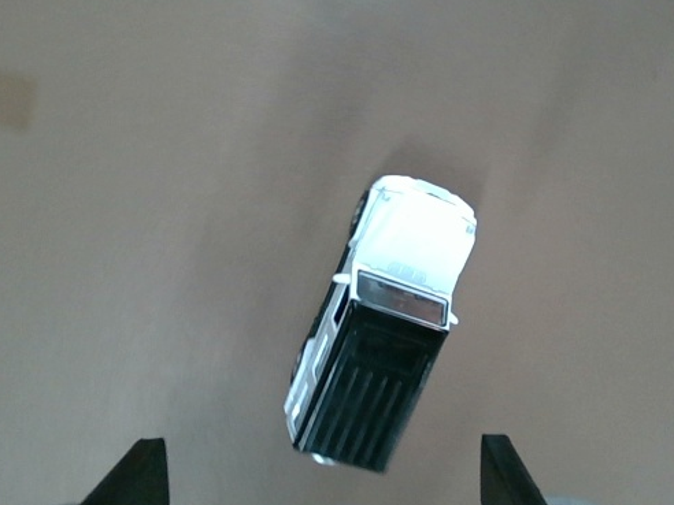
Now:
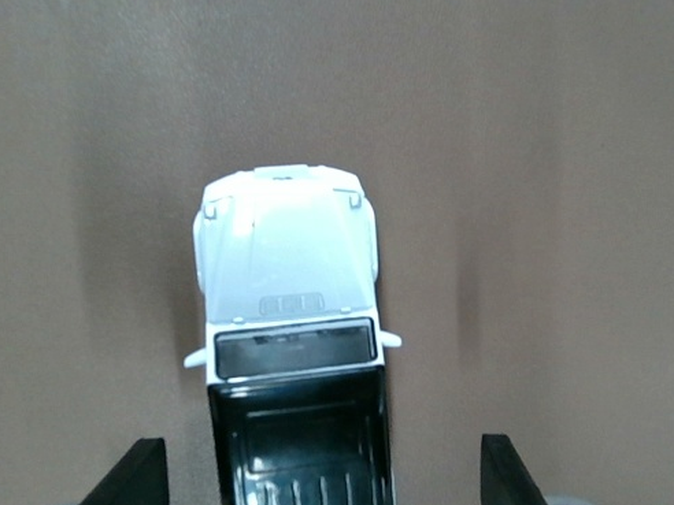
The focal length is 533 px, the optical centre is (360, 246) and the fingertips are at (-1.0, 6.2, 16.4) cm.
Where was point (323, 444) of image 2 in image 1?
[396, 358]
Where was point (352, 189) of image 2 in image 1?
[472, 221]
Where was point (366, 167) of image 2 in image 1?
[478, 212]
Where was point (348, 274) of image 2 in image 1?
[446, 269]
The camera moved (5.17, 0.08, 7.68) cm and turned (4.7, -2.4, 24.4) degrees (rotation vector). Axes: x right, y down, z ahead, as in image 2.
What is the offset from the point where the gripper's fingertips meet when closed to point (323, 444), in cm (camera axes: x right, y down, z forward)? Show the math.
Same point in image 1: (396, 358)
Lens distortion: small
With the camera's turn undone = (396, 358) rotated by (-4.7, 2.4, -24.4) degrees = (472, 373)
Shift in x = 472 - 323 = 149 px
Pixels from centre = 472 - 360 = 112 px
Depth = (focal length · move right - pixels from centre · move ahead) / shift = (533 · 5.17 - 112 · 7.68) / 149 = (2755.61 - 860.16) / 149 = 1895.45 / 149 = 12.7 cm
Right of the camera = (x - centre x) · depth / focal length = (323 - 360) · 12.7 / 533 = -0.9 cm
Down from the camera = (y - centre y) · depth / focal length = (444 - 246) · 12.7 / 533 = 4.7 cm
Offset = (right, down, depth) - fingertips = (-0.9, 4.7, 12.7) - (-1.0, 6.2, 16.4) = (0.1, -1.5, -3.7) cm
Between the fingers? maybe
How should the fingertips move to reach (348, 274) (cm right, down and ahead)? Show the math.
Same point in image 1: (446, 269)
Lens distortion: small
With the camera's turn undone = (446, 269) rotated by (-4.7, 2.4, -24.4) degrees = (480, 269)
Shift in x = 480 - 348 = 132 px
Pixels from centre = 480 - 360 = 120 px
Depth = (focal length · move right - pixels from centre · move ahead) / shift = (533 · 5.17 - 120 · 7.68) / 132 = (2755.61 - 921.6) / 132 = 1834.01 / 132 = 13.9 cm
Right of the camera = (x - centre x) · depth / focal length = (348 - 360) · 13.9 / 533 = -0.3 cm
Down from the camera = (y - centre y) · depth / focal length = (274 - 246) · 13.9 / 533 = 0.7 cm
Offset = (right, down, depth) - fingertips = (-0.3, 0.7, 13.9) - (-1.0, 6.2, 16.4) = (0.7, -5.5, -2.5) cm
Between the fingers? no
